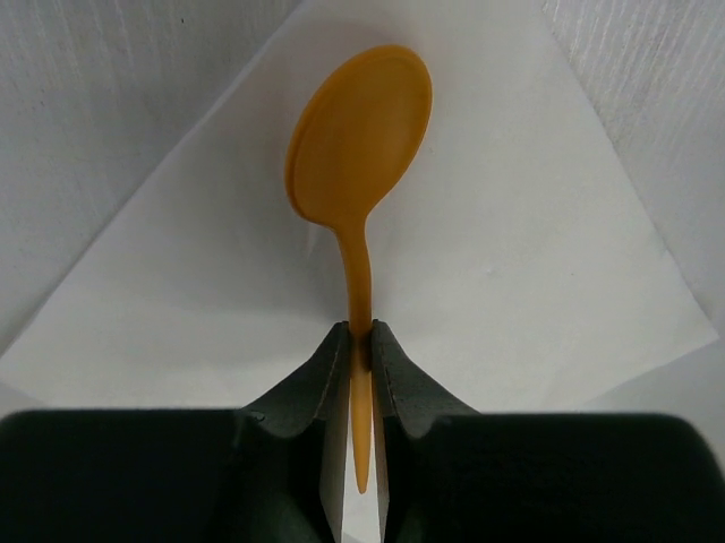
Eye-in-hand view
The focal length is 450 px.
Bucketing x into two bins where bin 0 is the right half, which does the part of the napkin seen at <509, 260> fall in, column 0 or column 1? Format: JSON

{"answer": "column 0"}

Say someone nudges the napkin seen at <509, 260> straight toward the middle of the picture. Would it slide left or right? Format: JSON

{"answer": "left"}

